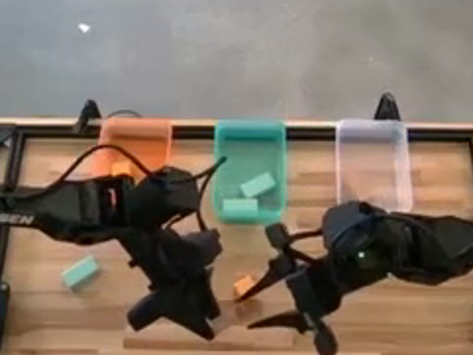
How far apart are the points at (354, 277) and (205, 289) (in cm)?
20.9
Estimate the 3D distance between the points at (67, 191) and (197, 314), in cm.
22.9
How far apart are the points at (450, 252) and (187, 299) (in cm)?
32.3
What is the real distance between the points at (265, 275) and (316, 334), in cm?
9.7
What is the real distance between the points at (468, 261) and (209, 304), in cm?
34.0
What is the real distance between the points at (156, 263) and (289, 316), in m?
0.18
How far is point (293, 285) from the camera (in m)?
0.72
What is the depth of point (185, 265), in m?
0.80
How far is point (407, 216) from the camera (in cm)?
75.1
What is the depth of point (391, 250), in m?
0.73
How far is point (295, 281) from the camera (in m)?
0.72
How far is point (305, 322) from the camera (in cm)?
78.5
